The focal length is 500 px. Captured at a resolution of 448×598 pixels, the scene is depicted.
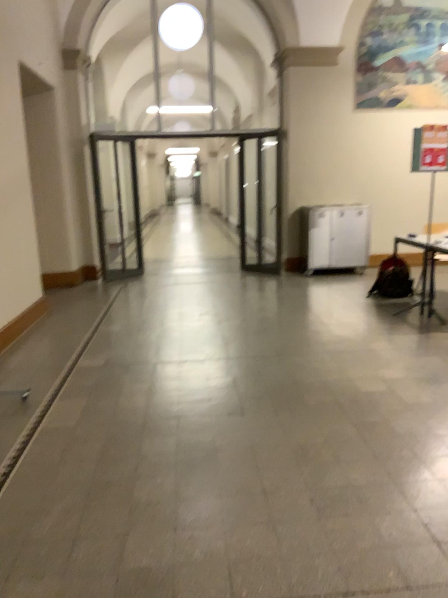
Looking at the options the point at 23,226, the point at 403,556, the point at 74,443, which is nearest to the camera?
the point at 403,556

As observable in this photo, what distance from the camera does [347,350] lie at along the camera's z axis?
13.4 feet

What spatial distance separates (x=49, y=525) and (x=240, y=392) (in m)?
1.55

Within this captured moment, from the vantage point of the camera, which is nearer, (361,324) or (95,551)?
(95,551)

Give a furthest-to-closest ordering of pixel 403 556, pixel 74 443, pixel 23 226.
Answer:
pixel 23 226
pixel 74 443
pixel 403 556

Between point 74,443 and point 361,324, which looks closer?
point 74,443

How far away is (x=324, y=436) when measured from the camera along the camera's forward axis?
274cm

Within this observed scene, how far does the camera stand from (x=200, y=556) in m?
1.88

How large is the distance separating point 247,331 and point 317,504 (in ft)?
8.48

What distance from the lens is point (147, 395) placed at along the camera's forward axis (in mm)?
3363

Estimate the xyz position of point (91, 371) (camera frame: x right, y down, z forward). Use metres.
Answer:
(-1.01, 0.60, 3.81)

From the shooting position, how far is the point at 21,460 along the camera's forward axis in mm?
2594

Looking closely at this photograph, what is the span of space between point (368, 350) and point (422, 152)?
203 centimetres

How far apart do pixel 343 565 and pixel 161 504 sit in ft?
2.63

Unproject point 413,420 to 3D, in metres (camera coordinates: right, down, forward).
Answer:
(1.10, 0.74, 2.89)

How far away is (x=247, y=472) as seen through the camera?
7.96 ft

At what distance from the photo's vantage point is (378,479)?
7.66 feet

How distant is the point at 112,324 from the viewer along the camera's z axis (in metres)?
4.98

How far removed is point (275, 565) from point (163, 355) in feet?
8.03

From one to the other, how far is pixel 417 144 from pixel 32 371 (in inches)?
155

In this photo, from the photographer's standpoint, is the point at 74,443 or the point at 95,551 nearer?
the point at 95,551

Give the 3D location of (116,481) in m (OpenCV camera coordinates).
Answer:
(-0.51, 0.90, 2.38)

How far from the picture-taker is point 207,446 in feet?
8.81
